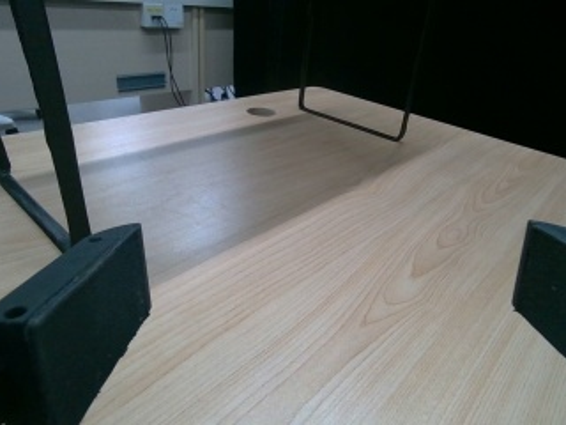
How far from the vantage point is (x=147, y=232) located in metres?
0.375

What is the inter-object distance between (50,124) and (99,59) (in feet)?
4.995

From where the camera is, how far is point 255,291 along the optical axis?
31.6cm

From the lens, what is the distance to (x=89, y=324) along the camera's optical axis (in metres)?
0.070

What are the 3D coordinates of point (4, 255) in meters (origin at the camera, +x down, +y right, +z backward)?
(0.036, -0.233, -0.324)

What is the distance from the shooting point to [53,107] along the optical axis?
0.886 feet

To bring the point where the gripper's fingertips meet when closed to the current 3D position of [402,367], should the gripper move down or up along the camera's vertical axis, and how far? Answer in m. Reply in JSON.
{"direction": "down", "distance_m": 0.098}

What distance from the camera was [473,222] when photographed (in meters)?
0.457

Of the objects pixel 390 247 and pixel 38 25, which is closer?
pixel 38 25

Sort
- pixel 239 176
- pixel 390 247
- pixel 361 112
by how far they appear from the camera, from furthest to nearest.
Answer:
1. pixel 361 112
2. pixel 239 176
3. pixel 390 247

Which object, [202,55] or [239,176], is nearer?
[239,176]

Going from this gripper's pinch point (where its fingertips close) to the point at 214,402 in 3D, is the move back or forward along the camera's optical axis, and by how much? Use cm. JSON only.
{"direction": "forward", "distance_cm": 11.3}

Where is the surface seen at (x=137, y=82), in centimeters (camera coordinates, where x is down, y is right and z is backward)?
(-57.8, -64.8, -171.9)

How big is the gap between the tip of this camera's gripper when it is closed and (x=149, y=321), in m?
0.208

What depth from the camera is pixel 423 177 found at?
56.2cm

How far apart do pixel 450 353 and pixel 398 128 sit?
1.894ft

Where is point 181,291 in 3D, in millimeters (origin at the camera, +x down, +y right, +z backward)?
(63, -81, -308)

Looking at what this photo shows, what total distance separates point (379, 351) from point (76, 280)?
0.246 m

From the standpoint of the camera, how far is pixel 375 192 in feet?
1.655

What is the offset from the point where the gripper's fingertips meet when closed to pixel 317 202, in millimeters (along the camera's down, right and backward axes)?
(-19, 30, -349)

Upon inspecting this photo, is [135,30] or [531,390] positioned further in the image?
[135,30]

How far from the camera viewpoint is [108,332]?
7.7cm

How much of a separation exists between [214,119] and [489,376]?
59.7 centimetres

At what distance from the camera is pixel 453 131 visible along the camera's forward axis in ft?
2.579

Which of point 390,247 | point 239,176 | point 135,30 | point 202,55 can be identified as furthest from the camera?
point 202,55

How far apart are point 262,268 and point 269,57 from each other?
154.7 centimetres

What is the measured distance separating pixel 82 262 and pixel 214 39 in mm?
2010
